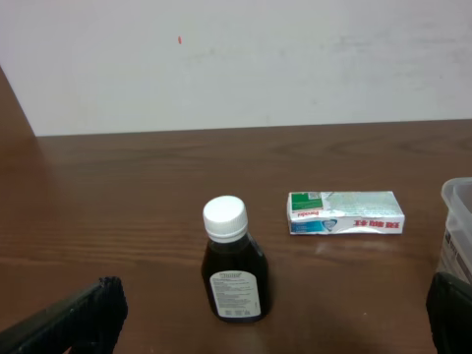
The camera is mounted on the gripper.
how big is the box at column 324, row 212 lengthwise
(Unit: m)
~0.120 metres
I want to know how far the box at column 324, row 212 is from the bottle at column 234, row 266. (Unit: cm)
~13.5 centimetres
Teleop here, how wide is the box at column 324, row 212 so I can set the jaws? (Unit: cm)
~4.6 centimetres
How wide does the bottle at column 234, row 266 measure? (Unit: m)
~0.047 metres
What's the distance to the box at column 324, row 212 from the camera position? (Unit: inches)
~13.2 inches
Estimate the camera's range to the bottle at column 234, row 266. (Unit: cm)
~23.3 centimetres
